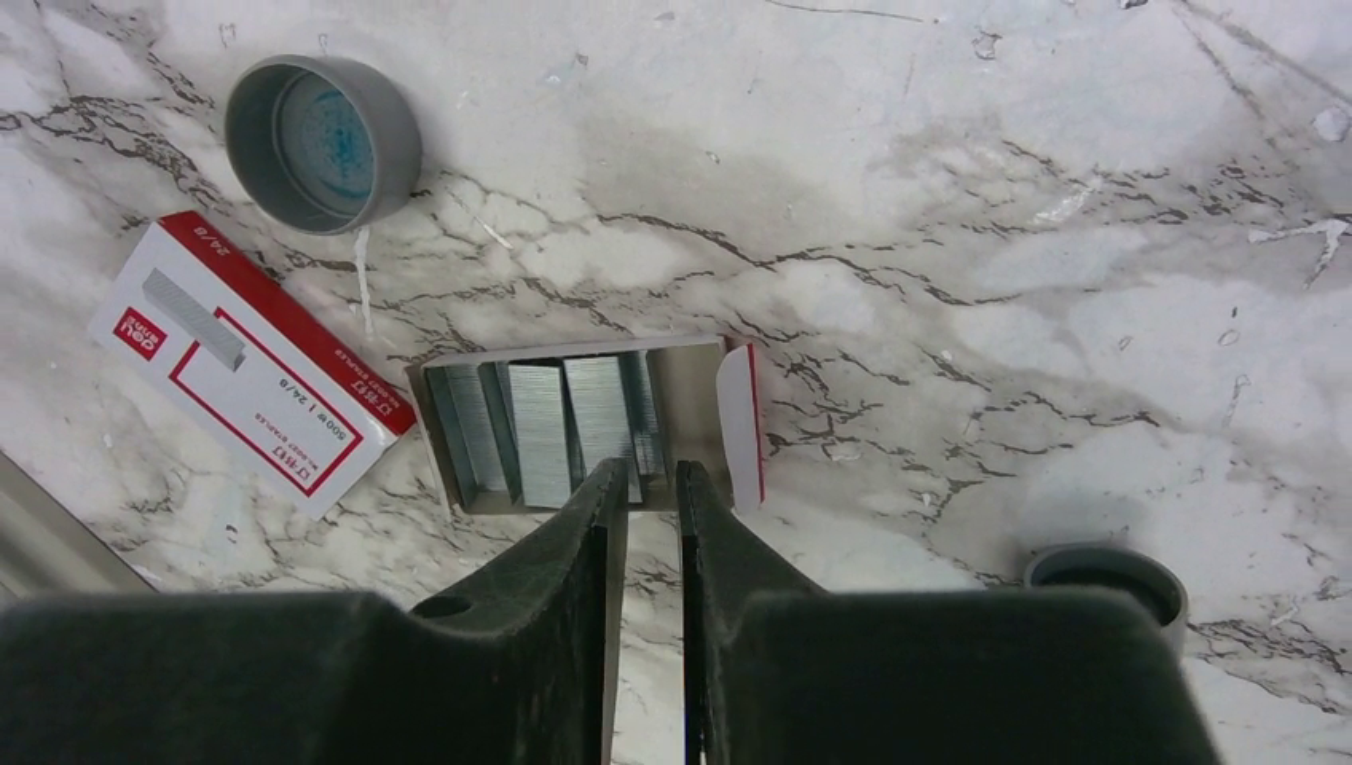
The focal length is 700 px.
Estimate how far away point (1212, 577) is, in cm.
15.6
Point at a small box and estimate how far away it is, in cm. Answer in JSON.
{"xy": [702, 370], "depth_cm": 15.0}
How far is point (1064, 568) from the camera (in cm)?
15.3
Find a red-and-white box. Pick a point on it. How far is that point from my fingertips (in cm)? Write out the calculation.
Where the fingertips would meet: at (655, 474), depth ≈ 14.9 cm
Red-and-white box: at (200, 319), depth ≈ 15.5 cm
Ahead = object depth - fingertip depth = 15.5 - 14.9 = 0.6 cm
Right of the fingertips ≈ -10.3 cm
Down from the fingertips ≈ -3.4 cm
Straight-line distance = √(ahead² + right² + down²) = √(0.6² + (-10.3)² + (-3.4)²) = 10.9 cm
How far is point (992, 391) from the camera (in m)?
0.145
